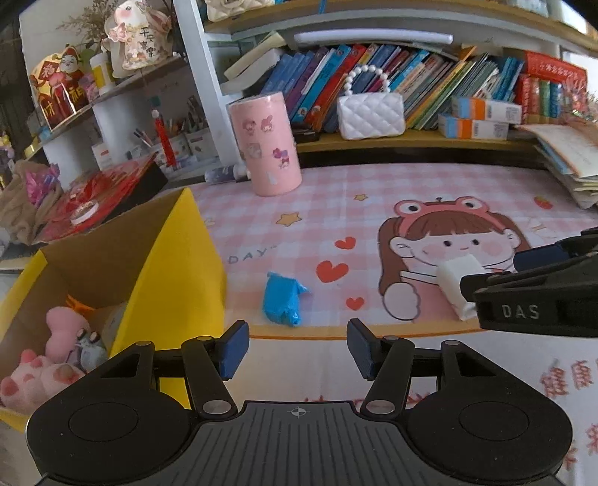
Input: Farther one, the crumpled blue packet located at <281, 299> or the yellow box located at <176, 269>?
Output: the crumpled blue packet
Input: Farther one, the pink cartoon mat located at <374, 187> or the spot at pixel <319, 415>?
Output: the pink cartoon mat located at <374, 187>
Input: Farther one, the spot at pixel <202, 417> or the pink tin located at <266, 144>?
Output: the pink tin located at <266, 144>
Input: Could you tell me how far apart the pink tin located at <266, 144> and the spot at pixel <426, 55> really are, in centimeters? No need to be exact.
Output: 37 centimeters
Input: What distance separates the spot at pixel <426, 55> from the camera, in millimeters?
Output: 392 millimeters
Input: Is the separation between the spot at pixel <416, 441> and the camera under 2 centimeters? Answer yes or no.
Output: no
